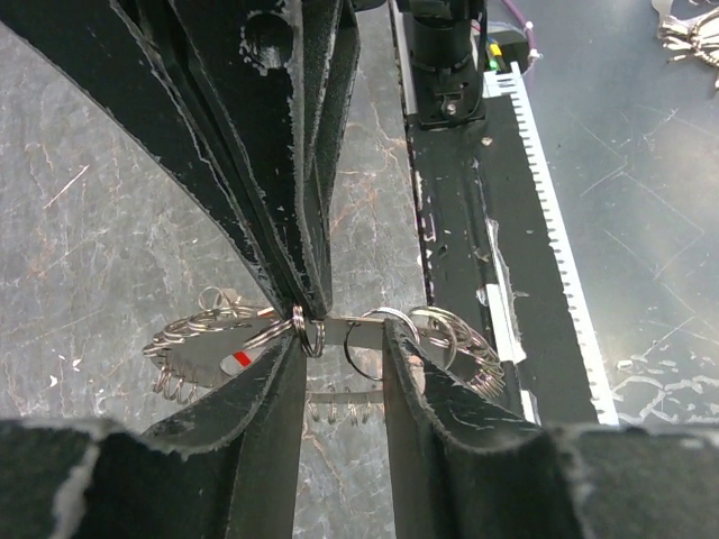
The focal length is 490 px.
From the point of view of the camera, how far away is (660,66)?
1.690 ft

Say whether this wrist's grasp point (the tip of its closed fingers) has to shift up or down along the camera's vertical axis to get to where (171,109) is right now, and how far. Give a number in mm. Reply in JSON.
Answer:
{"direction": "up", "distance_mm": 46}

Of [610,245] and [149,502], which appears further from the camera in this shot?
[610,245]

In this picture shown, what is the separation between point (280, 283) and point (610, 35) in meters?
0.583

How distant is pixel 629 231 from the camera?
435 millimetres

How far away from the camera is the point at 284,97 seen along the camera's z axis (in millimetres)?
82

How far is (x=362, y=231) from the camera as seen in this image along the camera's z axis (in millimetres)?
471

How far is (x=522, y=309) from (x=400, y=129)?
23.4 cm

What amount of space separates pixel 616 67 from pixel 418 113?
0.713 ft

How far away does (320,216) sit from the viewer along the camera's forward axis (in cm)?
12.9

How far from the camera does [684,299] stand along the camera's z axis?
1.321 ft

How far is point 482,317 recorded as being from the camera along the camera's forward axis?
0.418 metres

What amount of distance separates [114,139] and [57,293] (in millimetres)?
199

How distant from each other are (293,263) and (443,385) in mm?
44

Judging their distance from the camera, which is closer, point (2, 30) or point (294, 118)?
point (294, 118)

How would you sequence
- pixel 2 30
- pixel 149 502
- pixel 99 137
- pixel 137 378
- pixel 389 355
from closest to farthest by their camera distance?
pixel 149 502, pixel 389 355, pixel 137 378, pixel 99 137, pixel 2 30

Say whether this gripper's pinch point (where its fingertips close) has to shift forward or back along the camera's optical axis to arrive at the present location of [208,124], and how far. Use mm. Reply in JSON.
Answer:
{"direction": "back", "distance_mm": 63}

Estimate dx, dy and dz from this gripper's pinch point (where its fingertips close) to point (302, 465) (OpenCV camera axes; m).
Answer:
(-0.040, 0.136, 0.233)

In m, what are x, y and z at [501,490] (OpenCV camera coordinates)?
(0.013, 0.020, 0.045)

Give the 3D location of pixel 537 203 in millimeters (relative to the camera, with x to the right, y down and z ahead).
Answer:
(166, -61, 457)

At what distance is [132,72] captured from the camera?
0.248ft

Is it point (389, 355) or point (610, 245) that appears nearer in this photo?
point (389, 355)

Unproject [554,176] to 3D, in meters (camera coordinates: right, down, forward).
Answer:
(0.188, -0.089, 0.471)

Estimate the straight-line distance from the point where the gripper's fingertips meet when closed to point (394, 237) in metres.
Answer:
0.321

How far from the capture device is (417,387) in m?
0.095

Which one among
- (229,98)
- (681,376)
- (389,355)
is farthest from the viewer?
(681,376)

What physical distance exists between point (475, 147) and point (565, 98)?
0.373ft
